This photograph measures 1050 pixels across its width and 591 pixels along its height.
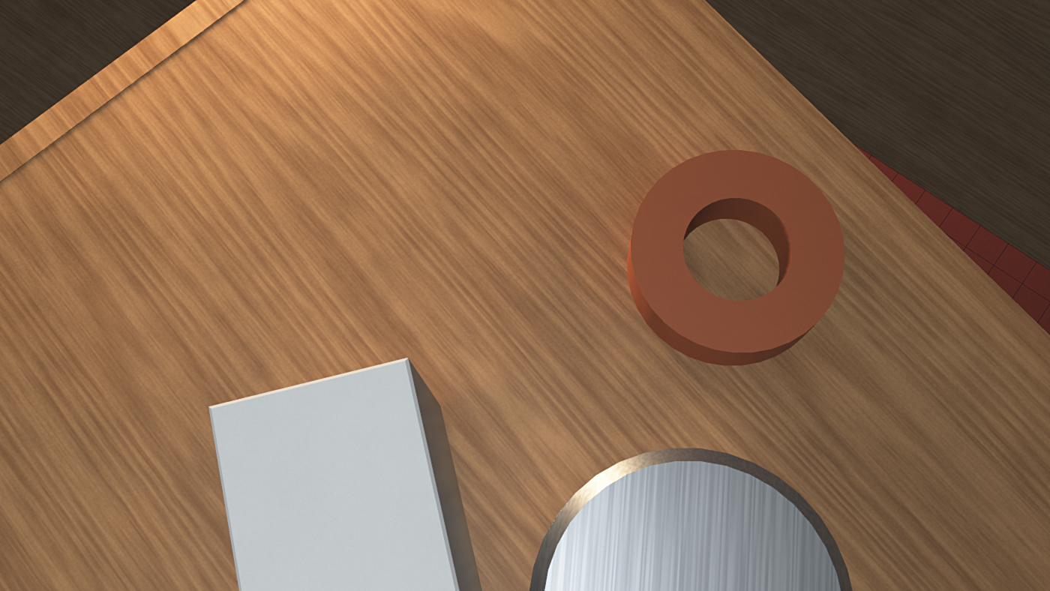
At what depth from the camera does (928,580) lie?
309mm

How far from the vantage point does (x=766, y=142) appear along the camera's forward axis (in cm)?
34.6

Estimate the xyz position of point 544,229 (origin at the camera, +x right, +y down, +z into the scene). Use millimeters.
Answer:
(6, -21, 340)

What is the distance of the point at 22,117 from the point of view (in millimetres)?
1699

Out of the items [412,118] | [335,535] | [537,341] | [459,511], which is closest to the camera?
[335,535]

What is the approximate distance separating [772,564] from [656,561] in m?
0.030

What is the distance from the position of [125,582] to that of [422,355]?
0.360 ft

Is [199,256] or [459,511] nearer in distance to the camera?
[459,511]

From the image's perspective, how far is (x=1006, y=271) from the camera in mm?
844

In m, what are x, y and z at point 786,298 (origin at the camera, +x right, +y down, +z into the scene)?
(0.076, 0.001, 0.312)

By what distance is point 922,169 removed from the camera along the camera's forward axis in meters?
1.625

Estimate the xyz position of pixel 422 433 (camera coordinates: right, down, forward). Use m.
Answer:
(-0.024, 0.032, 0.252)

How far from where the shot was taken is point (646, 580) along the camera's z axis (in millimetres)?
277

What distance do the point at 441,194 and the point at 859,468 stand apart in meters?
0.154

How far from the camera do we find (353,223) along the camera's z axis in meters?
0.343

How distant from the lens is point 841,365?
12.83 inches

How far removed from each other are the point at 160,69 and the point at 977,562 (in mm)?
300

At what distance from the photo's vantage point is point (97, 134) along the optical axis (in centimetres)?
35.4

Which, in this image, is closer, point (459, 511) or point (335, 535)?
point (335, 535)

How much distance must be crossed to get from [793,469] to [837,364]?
0.116 feet

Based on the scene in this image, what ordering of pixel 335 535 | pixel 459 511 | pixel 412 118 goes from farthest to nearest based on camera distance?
1. pixel 412 118
2. pixel 459 511
3. pixel 335 535
